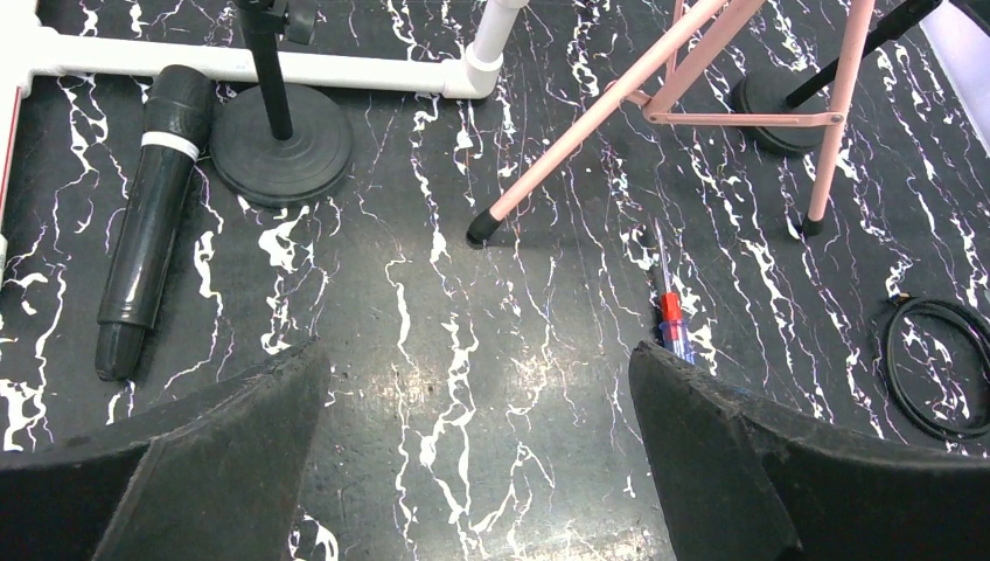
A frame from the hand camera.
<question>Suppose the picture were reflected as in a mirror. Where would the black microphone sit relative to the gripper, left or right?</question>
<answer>right</answer>
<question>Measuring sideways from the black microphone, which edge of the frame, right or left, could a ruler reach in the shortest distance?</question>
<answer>left</answer>
